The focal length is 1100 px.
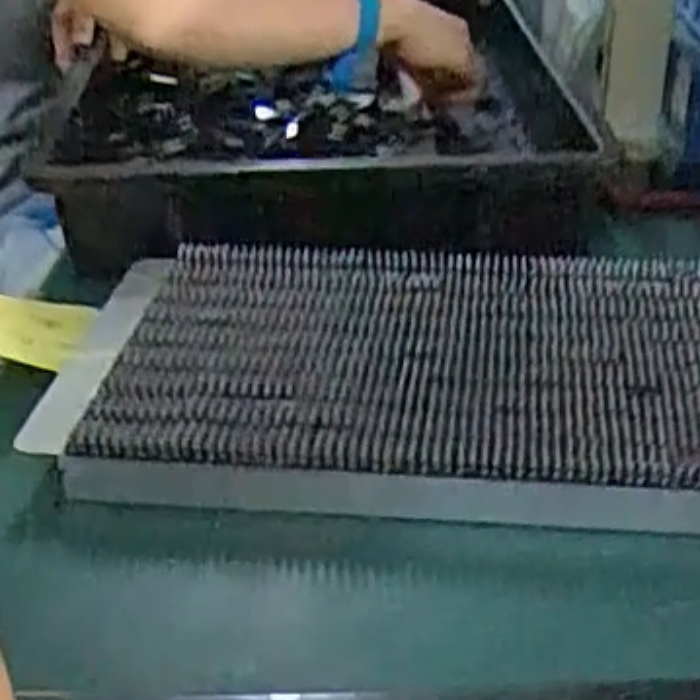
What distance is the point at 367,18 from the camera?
34.83 inches

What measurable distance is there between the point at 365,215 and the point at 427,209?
0.042 metres

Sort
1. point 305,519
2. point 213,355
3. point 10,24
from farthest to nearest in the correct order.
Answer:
point 10,24, point 213,355, point 305,519

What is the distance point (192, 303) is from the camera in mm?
642

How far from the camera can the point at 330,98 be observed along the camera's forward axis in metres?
0.902

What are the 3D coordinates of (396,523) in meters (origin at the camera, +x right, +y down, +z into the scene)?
(0.022, 0.082, 0.509)

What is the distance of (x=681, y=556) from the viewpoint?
1.592 ft

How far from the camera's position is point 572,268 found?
2.168 ft

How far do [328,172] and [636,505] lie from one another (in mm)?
323

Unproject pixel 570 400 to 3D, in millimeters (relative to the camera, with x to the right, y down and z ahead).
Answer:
(110, 26, 542)

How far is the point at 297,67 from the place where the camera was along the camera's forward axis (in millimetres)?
913

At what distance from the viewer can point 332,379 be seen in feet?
1.839

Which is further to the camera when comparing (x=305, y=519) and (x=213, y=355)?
(x=213, y=355)

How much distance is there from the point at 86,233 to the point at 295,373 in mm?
228

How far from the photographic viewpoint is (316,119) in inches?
35.33

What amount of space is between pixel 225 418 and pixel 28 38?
52.8 cm

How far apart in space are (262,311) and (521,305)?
0.479ft

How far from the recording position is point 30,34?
0.934 metres

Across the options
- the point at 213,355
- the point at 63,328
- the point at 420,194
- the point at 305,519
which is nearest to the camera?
the point at 305,519

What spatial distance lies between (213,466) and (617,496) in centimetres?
18.5

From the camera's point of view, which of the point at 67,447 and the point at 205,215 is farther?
the point at 205,215

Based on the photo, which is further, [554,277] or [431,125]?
[431,125]

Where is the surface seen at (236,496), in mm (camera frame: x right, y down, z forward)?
(-53, 69, 513)
